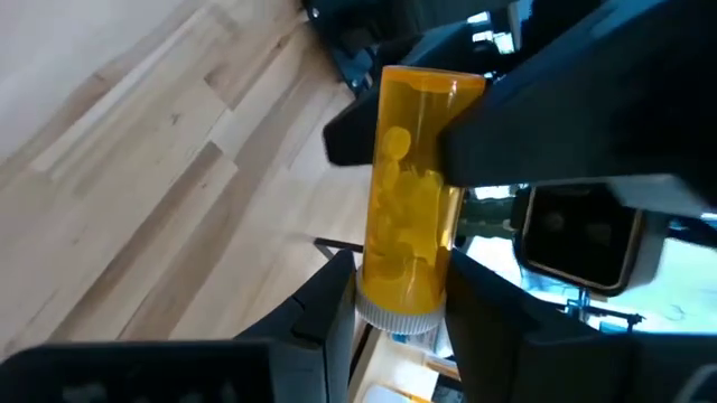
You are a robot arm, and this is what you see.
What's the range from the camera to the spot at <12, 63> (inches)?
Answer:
Approximately 9.6 in.
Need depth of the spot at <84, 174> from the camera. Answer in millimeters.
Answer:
Approximately 280 mm.
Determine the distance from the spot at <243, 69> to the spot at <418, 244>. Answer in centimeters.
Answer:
Approximately 36.9 cm.
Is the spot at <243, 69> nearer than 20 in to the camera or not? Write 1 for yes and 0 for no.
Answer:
1
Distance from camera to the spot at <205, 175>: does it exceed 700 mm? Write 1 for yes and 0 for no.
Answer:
0
